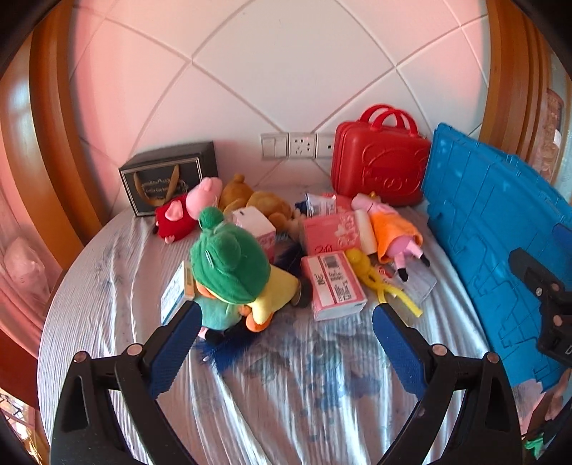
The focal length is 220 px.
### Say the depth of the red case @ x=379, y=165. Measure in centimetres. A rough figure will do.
49 centimetres from the camera.

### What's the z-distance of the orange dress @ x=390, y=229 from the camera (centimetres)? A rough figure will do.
Close to 39 centimetres.

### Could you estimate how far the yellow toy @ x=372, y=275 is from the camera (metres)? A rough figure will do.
Close to 0.39 metres.

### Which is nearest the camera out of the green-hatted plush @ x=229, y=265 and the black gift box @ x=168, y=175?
It looks like the green-hatted plush is nearer.

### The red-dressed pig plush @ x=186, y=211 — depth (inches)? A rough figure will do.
Looks like 18 inches.

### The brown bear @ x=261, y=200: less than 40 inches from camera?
yes

